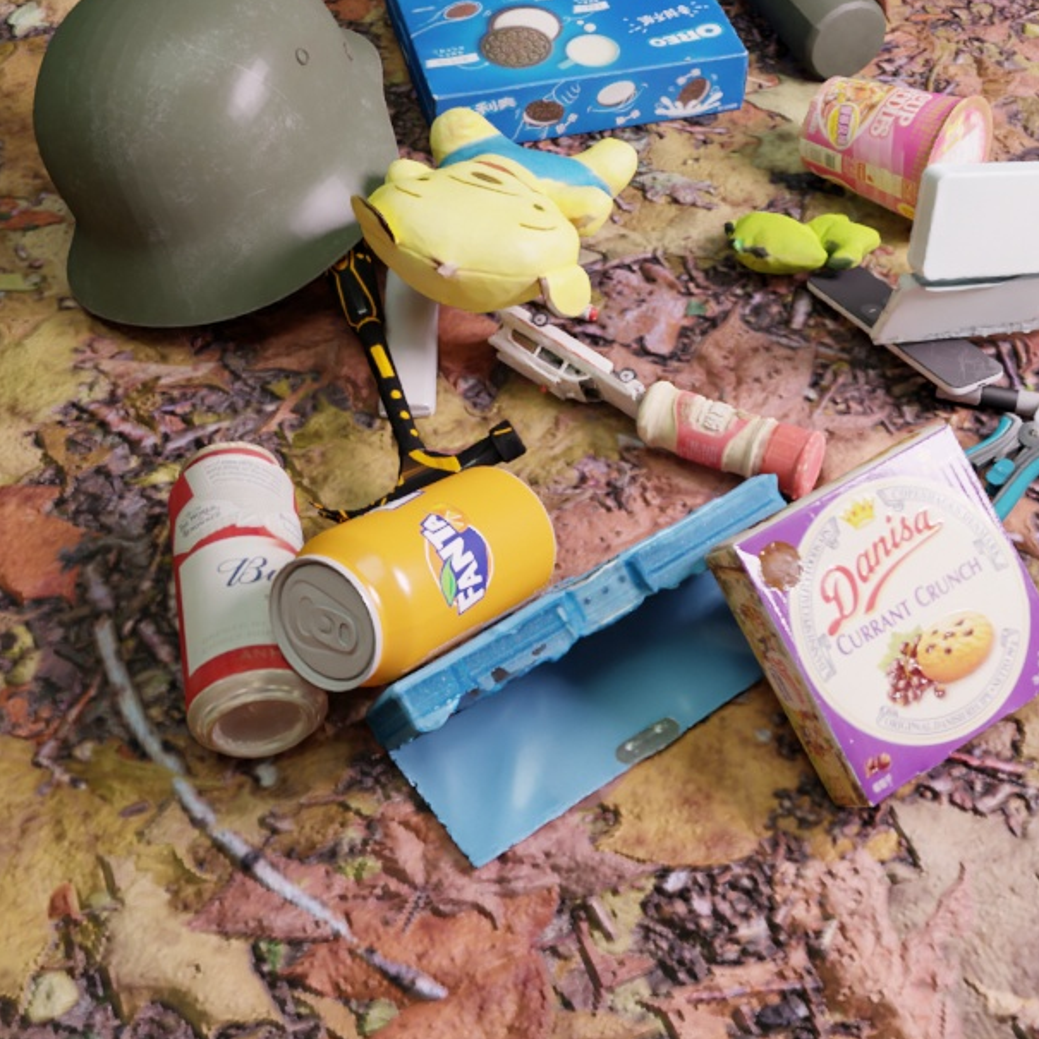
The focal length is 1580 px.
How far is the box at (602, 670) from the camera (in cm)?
80.5
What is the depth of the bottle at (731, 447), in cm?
92.5
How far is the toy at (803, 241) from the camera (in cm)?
105.4
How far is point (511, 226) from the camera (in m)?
0.94
